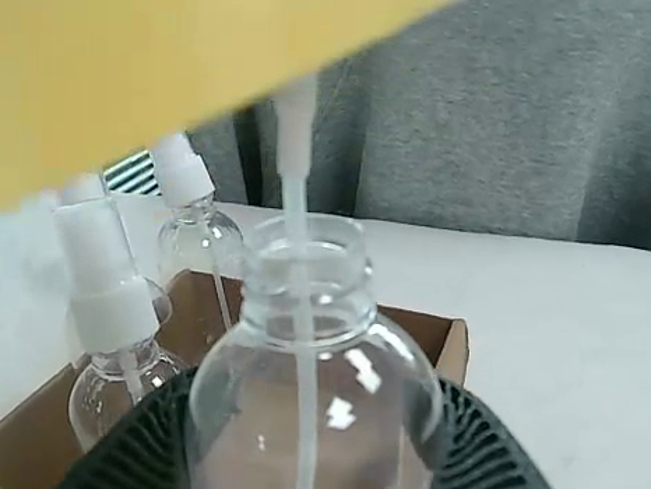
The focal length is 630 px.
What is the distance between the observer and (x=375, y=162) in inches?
19.34

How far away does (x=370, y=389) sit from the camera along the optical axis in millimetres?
102

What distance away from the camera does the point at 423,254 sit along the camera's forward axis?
0.432m

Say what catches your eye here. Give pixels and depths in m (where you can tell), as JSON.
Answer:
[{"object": "tube", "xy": [298, 211]}, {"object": "bottle", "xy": [310, 407], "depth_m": 0.099}]

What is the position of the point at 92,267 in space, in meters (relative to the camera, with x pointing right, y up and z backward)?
(-0.068, -0.007, -0.183)

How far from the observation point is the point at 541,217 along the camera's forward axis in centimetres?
46.1

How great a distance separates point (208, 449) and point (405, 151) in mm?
394

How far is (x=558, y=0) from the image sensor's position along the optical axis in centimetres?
41.7

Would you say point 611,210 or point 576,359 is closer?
point 576,359

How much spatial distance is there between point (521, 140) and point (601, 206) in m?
0.083

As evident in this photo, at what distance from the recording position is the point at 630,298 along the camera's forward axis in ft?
1.230

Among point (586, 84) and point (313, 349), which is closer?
point (313, 349)

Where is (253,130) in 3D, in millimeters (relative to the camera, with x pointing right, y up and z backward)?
(-65, 102, -571)

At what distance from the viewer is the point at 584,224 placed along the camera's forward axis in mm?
473

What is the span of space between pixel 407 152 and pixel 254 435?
39.4cm

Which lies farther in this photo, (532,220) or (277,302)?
(532,220)

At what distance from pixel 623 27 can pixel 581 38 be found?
2.6 centimetres

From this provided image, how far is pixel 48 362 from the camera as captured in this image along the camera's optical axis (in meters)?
0.354
